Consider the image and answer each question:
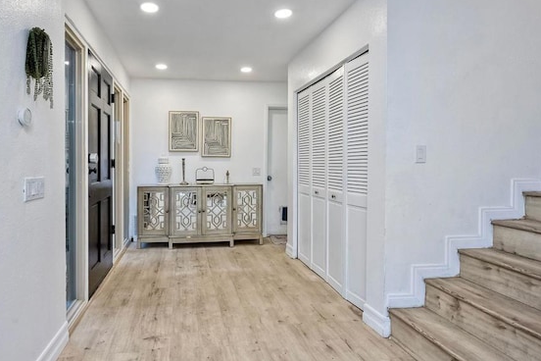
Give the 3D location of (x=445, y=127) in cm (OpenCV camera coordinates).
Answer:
(113, -34, 257)

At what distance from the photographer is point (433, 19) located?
256 centimetres

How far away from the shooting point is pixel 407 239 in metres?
2.56

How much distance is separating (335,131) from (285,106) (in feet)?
8.85

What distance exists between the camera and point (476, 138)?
8.55 ft

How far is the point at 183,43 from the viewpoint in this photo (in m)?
4.08

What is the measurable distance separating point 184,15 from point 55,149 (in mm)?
1673

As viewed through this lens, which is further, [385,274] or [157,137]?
[157,137]

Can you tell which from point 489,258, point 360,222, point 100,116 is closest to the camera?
point 489,258

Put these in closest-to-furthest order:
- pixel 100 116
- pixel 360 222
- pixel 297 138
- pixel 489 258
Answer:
pixel 489 258
pixel 360 222
pixel 100 116
pixel 297 138

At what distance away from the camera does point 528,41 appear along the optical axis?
267 cm

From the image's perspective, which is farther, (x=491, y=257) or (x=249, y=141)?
(x=249, y=141)

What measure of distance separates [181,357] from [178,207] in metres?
3.08

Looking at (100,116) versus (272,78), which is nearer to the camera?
(100,116)

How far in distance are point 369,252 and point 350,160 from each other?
763mm

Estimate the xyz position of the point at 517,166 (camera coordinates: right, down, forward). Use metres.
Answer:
(1.65, -0.09, 2.66)

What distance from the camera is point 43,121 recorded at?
207 cm

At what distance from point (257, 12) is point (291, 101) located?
1463 millimetres

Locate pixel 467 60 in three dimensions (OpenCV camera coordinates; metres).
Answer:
(1.28, -0.78, 2.59)

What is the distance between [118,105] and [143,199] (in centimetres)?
120

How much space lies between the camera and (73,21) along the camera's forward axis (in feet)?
8.78

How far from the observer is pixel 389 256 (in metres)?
2.55

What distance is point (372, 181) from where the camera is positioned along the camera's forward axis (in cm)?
270
